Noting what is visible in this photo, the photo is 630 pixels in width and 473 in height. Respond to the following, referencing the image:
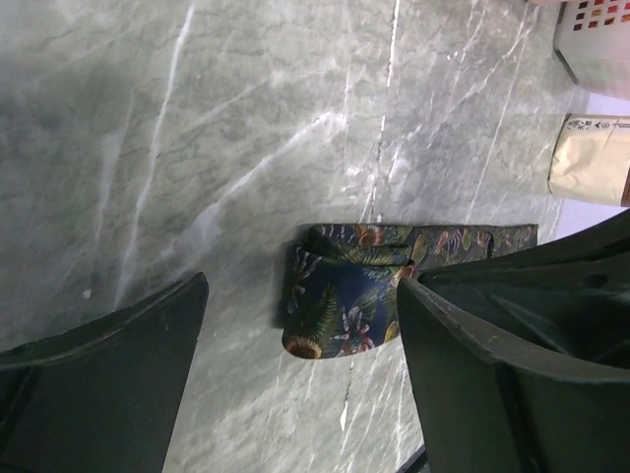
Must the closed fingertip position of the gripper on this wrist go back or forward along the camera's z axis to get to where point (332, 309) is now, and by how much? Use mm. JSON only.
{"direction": "forward", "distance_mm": 19}

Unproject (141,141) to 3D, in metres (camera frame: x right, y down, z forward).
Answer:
(-0.056, -0.032, 0.125)

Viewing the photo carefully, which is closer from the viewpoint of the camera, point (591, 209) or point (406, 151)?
point (406, 151)

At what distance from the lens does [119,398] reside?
0.286ft

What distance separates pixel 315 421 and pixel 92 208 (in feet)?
0.614

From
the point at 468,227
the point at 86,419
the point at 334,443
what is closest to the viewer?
the point at 86,419

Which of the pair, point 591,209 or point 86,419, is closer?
point 86,419

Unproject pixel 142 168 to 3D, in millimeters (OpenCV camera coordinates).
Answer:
(-57, -23, 127)

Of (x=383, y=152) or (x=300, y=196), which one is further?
(x=383, y=152)

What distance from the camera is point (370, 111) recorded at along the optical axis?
208mm

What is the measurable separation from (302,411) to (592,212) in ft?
2.242

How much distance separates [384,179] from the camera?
23.3 cm

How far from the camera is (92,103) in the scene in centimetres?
11.2

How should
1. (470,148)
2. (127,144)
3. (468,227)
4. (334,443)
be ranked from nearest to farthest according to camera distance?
(127,144), (334,443), (470,148), (468,227)

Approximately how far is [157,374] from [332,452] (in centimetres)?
20.2

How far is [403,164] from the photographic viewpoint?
0.245 m

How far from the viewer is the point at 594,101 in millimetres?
641

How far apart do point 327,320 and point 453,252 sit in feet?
0.584

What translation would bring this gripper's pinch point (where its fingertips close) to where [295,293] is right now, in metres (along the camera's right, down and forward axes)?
(-0.002, 0.007, 0.024)

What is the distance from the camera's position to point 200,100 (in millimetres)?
136

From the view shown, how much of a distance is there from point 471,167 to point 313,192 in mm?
195

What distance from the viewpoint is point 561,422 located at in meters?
0.053

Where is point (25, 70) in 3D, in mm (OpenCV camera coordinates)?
(-75, -44, 99)

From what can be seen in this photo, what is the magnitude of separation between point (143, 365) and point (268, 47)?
0.123 meters

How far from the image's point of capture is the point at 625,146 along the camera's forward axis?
18.75 inches

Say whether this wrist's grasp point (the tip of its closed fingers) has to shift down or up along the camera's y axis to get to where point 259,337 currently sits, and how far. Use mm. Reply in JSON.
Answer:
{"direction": "down", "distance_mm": 30}

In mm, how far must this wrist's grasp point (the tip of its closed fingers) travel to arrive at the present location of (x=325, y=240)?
33
